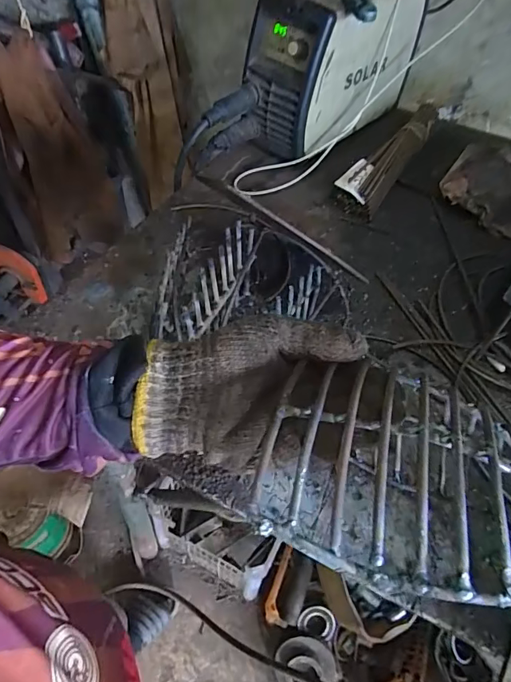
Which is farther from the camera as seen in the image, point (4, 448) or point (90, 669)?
point (4, 448)

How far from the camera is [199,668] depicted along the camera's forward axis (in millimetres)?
1034

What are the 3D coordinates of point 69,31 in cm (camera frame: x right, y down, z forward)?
(-46.1, -76.6, 110.0)

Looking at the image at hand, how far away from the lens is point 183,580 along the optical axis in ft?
3.795

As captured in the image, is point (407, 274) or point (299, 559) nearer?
point (407, 274)

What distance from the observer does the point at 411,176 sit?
0.774m

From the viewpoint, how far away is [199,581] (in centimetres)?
114.4

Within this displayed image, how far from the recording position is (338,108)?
2.593 ft

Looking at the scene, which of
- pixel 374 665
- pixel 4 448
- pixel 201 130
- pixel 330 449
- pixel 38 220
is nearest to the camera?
pixel 330 449

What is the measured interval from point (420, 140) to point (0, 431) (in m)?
0.858

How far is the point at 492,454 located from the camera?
24.4cm

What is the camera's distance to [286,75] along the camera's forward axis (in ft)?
2.342

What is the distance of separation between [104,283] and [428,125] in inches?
26.94

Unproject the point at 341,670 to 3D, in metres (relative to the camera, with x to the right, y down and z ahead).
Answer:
(0.190, 0.732, 0.989)

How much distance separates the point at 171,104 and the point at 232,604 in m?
1.231

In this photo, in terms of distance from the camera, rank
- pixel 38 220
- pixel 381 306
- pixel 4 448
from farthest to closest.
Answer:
pixel 38 220
pixel 381 306
pixel 4 448

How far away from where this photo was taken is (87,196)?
115.8 cm

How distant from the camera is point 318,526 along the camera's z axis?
0.410 m

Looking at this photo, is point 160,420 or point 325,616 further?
point 325,616

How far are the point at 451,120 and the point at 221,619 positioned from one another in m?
1.269

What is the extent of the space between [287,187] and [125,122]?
0.644m

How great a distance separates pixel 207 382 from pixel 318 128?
650 mm

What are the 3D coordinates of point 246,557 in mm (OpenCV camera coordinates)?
(-23, 518, 1063)
